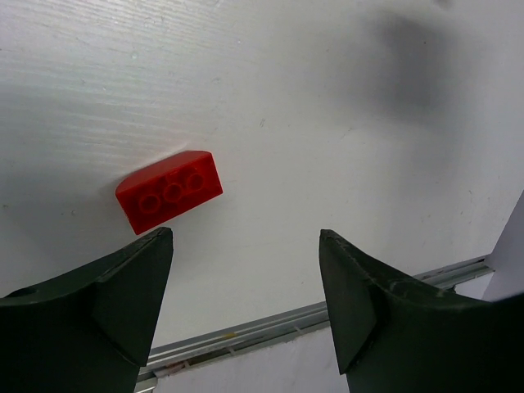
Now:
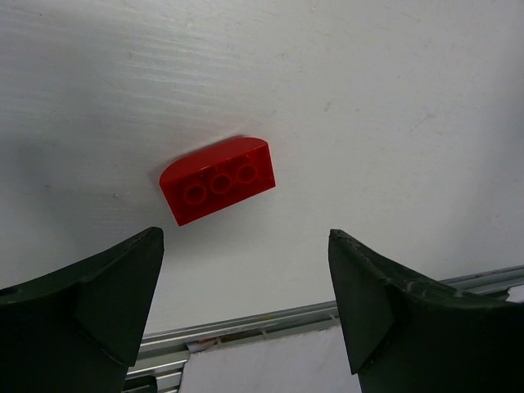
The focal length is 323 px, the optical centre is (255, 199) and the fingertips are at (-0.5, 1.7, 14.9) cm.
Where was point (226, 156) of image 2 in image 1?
[175, 165]
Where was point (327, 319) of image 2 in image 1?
[293, 332]
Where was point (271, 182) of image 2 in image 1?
[218, 189]
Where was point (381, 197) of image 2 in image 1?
[322, 203]
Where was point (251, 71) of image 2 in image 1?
[192, 94]
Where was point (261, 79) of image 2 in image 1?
[201, 100]
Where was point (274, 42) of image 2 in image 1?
[209, 69]
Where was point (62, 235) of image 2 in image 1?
[21, 255]
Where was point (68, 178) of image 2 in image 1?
[26, 196]
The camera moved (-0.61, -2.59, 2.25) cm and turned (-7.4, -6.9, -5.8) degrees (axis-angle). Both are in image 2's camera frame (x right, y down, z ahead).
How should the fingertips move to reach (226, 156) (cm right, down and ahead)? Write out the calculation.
In image 1: (175, 165)
Lens distortion: small
Corrected for the turn = (175, 165) rotated by (7.4, 6.9, 5.8) degrees = (220, 117)
Disparity in y = 117 - 156 = -39 px
Pixels from centre = 117 - 199 = -82 px
Depth = (focal length * move down - pixels from centre * move ahead) / disparity = (323 * (-2.59) - (-82) * 2.25) / (-39) = (-836.57 - (-184.5)) / (-39) = -652.07 / (-39) = 16.7 cm
Right of the camera = (x - centre x) * depth / focal length = (226 - 255) * 16.7 / 323 = -1.5 cm
Down from the camera = (y - centre y) * depth / focal length = (156 - 199) * 16.7 / 323 = -2.2 cm
Offset = (right, down, depth) - fingertips = (-1.5, -2.2, 16.7) - (-0.5, 1.7, 14.9) = (-1.0, -3.9, 1.8) cm
Between the fingers? no
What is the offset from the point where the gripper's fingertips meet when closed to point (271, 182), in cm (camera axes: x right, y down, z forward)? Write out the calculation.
In image 1: (218, 189)
Lens distortion: small
Corrected for the turn = (218, 189) rotated by (7.4, 6.9, 5.8) degrees = (260, 145)
Disparity in y = 145 - 182 = -37 px
Pixels from centre = 145 - 199 = -54 px
Depth = (focal length * move down - pixels from centre * move ahead) / disparity = (323 * (-2.59) - (-54) * 2.25) / (-37) = (-836.57 - (-121.5)) / (-37) = -715.07 / (-37) = 19.3 cm
Right of the camera = (x - centre x) * depth / focal length = (271 - 255) * 19.3 / 323 = 1.0 cm
Down from the camera = (y - centre y) * depth / focal length = (182 - 199) * 19.3 / 323 = -1.0 cm
Offset = (right, down, depth) - fingertips = (1.0, -1.0, 19.3) - (-0.5, 1.7, 14.9) = (1.5, -2.7, 4.4) cm
Between the fingers? no
